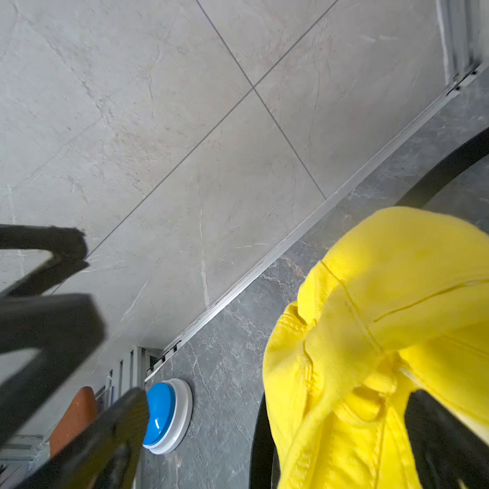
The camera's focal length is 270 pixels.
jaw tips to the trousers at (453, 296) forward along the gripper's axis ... 2 in
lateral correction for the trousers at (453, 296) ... Right
